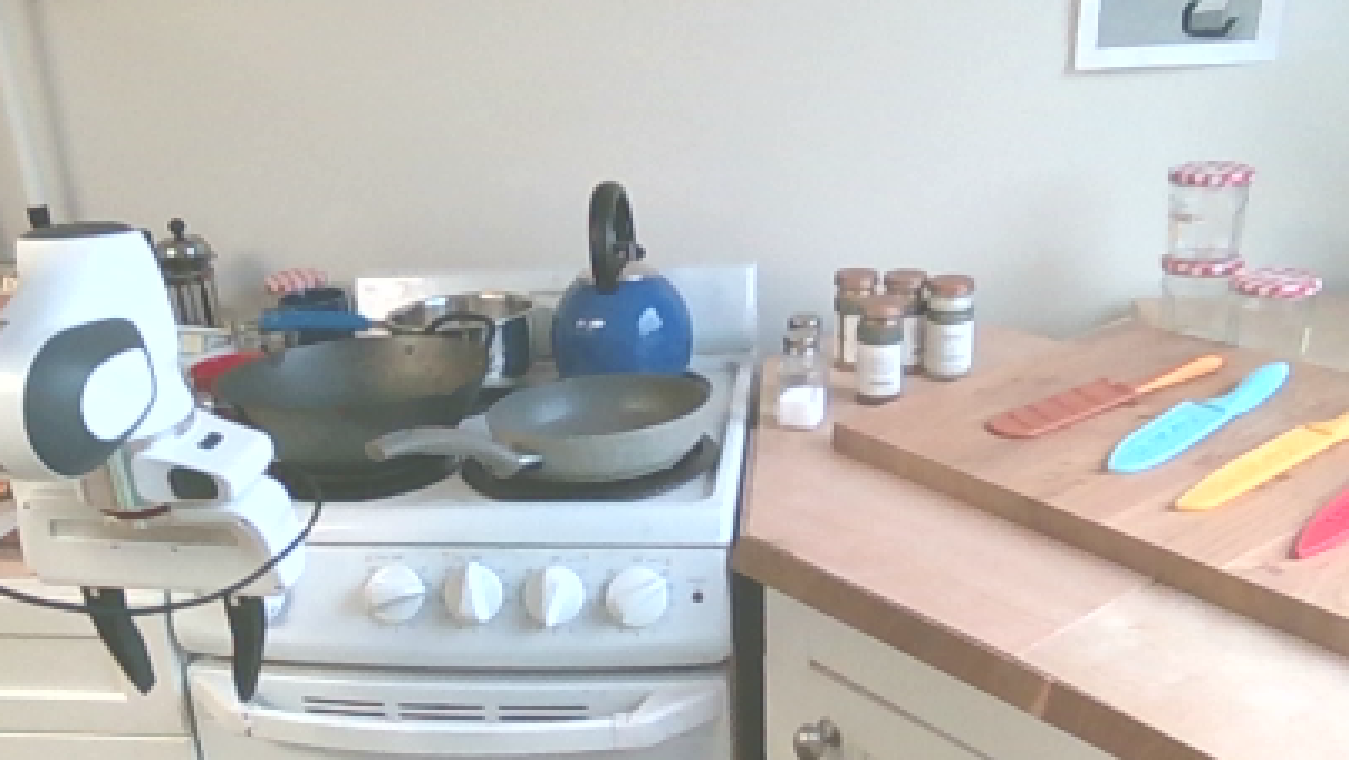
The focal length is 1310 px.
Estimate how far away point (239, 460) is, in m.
0.844
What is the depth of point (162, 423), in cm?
83.5
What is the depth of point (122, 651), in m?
0.949
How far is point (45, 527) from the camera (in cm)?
90.1
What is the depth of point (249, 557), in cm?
87.1
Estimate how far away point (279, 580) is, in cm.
87.5
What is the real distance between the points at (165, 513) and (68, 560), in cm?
9.5
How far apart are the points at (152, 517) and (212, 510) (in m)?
0.057
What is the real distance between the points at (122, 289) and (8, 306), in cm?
6.8
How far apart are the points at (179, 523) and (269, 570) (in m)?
0.069
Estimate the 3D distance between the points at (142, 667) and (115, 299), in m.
0.308
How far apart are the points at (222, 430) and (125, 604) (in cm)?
16.6
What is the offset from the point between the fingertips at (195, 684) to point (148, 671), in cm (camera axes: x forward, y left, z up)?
1.0, 3.8, 0.8
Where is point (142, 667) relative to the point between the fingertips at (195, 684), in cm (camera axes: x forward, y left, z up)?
0.1, 4.0, 1.2
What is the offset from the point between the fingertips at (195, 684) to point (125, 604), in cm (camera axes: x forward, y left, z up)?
-2.2, 4.4, 6.1
